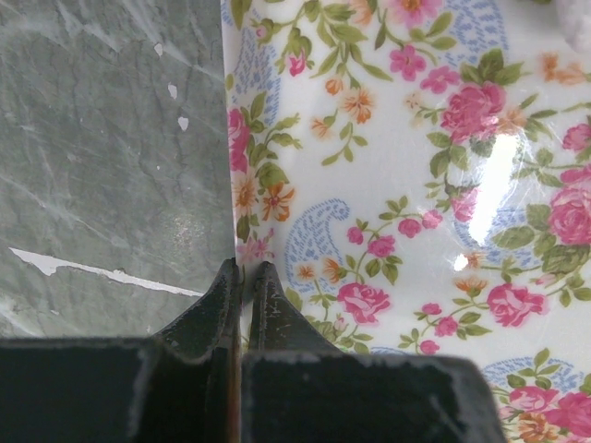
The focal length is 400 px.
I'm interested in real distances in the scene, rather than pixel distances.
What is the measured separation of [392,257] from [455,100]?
0.06 meters

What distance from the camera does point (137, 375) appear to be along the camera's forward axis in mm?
32

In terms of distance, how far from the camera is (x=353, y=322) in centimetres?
15.8

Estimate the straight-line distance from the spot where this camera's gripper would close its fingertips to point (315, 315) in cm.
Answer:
3.2

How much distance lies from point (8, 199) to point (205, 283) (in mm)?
86

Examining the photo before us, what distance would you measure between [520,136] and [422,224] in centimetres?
4.0

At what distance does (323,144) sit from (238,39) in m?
0.04

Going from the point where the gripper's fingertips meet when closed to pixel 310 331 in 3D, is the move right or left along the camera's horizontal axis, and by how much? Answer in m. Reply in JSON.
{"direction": "right", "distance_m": 0.019}

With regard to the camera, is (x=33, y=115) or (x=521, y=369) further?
(x=521, y=369)

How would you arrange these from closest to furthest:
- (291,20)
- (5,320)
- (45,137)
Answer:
(291,20)
(45,137)
(5,320)

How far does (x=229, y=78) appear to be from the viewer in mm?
120

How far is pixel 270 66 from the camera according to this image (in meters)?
0.12

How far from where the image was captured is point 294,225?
0.474 ft

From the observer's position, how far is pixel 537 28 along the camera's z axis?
0.372 ft

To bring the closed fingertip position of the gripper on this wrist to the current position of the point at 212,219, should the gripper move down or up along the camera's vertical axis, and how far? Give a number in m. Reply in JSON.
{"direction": "up", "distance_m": 0.019}

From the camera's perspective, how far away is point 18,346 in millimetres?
33

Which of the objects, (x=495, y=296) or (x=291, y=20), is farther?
(x=495, y=296)

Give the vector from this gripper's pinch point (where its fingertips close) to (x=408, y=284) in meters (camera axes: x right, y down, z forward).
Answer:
(0.057, 0.005, 0.001)

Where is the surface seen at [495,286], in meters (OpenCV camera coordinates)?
(0.072, 0.023, 0.147)

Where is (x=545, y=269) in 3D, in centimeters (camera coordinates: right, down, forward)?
(8.7, 1.7, 14.3)

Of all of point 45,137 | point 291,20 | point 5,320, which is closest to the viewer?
point 291,20

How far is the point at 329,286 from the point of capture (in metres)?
0.15

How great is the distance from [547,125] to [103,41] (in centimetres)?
14.2

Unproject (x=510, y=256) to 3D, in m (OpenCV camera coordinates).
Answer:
(0.074, 0.012, 0.142)

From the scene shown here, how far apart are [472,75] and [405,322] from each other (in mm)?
90

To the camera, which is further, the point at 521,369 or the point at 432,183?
the point at 521,369

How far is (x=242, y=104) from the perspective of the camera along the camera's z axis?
0.409ft
